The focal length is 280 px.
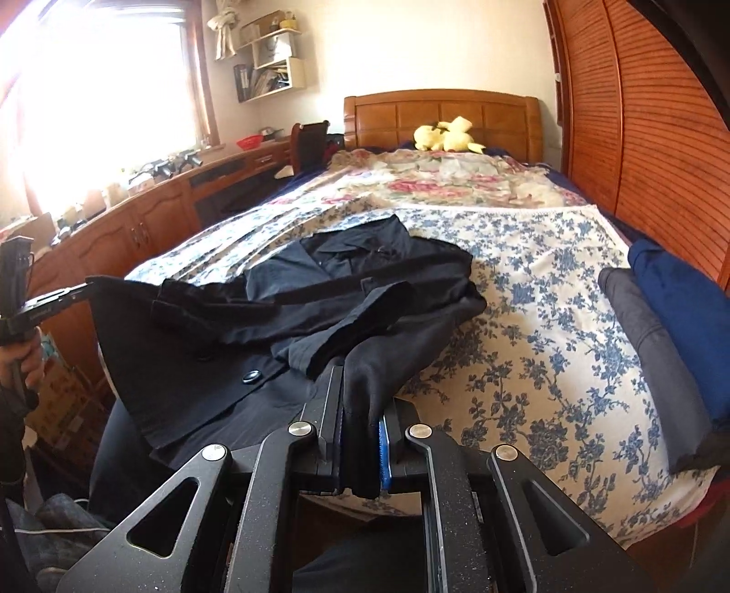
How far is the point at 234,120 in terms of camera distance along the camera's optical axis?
1857 mm

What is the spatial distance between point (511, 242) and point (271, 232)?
681 mm

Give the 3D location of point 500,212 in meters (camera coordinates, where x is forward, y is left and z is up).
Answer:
(0.758, -0.444, 0.277)

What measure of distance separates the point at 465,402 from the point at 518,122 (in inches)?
80.86

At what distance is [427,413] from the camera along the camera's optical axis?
269 millimetres

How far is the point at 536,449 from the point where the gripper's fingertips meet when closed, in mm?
216

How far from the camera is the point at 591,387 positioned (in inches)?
9.60

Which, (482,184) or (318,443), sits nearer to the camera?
(318,443)

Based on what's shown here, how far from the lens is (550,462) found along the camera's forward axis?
0.188 metres

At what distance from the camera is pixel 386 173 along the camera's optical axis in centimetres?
138.7

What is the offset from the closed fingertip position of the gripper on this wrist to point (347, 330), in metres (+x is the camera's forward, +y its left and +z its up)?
(0.037, 0.006, 0.020)

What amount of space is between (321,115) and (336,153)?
25.33 inches

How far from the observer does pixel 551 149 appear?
1474 millimetres

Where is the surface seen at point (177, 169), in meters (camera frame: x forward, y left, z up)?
(1.363, 1.133, 0.843)

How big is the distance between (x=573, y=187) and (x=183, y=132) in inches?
100.94

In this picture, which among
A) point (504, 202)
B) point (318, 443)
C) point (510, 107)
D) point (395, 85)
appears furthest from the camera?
point (395, 85)

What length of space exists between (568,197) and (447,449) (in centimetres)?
103.9

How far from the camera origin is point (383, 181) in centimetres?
126.2

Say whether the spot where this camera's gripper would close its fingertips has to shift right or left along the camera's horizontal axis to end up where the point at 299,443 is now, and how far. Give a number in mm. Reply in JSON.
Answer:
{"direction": "left", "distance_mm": 17}

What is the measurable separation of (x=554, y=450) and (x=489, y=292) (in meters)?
0.310

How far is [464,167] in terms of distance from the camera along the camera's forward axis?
1.385 meters

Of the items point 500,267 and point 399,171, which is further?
point 399,171

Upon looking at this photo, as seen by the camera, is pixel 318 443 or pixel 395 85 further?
pixel 395 85

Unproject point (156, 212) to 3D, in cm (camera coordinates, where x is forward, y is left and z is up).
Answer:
(109.8, 100.7, 45.1)

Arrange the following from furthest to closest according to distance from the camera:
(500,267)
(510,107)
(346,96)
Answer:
(346,96), (510,107), (500,267)

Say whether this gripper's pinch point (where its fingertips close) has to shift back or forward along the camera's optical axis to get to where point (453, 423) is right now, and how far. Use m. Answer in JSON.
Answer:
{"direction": "forward", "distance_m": 0.125}

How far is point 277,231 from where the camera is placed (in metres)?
0.827
